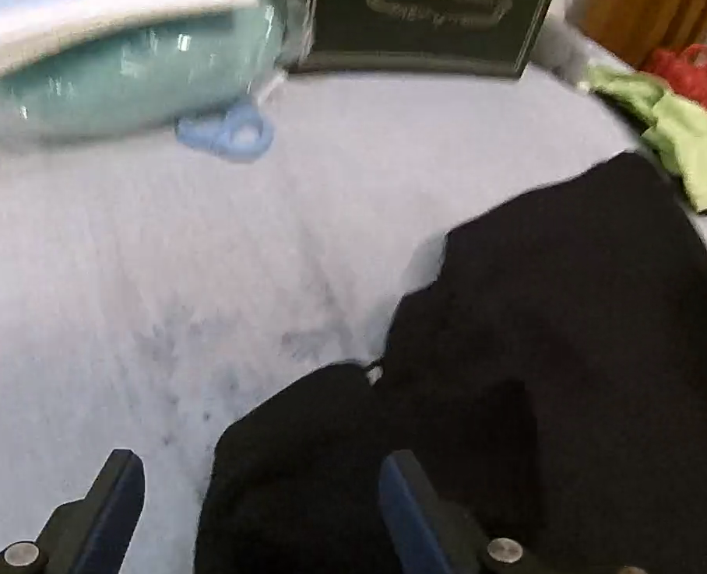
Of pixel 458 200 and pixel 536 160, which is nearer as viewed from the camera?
pixel 458 200

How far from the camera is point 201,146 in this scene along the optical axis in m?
0.311

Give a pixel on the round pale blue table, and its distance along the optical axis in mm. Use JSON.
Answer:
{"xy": [15, 314], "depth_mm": 210}

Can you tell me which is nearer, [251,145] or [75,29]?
[75,29]

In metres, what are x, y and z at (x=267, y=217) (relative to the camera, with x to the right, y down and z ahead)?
(-0.051, -0.043, 0.286)

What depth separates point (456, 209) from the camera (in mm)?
331

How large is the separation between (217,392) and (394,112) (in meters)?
0.280

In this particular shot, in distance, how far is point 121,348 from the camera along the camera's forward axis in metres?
0.216

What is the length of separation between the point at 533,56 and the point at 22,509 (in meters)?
0.670

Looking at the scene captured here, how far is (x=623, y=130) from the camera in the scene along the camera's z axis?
0.515 m

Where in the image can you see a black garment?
[560,369]

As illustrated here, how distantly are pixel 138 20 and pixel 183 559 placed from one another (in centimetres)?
28.7

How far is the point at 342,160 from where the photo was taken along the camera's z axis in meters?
0.332

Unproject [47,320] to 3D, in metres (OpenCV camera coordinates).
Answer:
(-0.160, 0.015, 0.213)

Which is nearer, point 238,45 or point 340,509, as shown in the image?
point 340,509

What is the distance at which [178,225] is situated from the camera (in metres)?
0.268

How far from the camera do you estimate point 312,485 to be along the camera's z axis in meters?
0.184

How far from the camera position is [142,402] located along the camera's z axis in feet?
0.668

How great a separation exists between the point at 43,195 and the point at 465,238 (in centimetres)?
27.1
